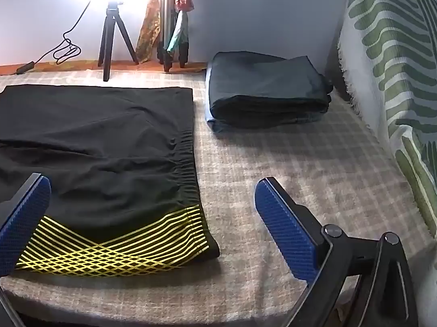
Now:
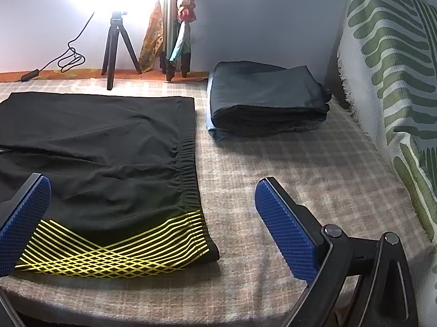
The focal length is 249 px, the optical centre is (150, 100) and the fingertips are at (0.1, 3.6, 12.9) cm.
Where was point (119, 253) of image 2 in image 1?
[116, 250]
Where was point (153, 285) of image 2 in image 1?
[152, 283]
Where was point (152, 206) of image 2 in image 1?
[150, 201]
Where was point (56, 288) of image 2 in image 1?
[52, 287]
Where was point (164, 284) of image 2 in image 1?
[162, 282]
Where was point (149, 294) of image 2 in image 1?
[148, 293]
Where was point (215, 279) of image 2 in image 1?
[215, 277]
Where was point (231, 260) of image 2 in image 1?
[232, 257]
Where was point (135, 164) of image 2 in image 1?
[132, 157]
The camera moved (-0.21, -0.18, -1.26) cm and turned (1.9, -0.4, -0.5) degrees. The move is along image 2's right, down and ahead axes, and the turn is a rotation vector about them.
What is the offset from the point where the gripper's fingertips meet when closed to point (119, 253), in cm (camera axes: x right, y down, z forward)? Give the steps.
Same point in image 1: (116, 250)
Lens distortion: too large to triangulate
Depth by eye ≈ 25.2 cm
Right of the camera ≈ -3.7 cm
Down from the camera ≈ 18.2 cm
From the fingertips = (right, down, depth) − fingertips = (-3.7, 18.2, 25.2) − (0.1, 3.6, 12.9) = (-3.8, 14.6, 12.3) cm
Between the fingers? no
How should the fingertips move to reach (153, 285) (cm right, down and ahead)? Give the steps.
Same point in image 1: (152, 283)
Lens distortion: too large to triangulate
Depth by eye ≈ 22.6 cm
Right of the camera ≈ 0.3 cm
Down from the camera ≈ 21.2 cm
From the fingertips = (right, down, depth) − fingertips = (0.3, 21.2, 22.6) − (0.1, 3.6, 12.9) = (0.2, 17.6, 9.7) cm
Between the fingers? no
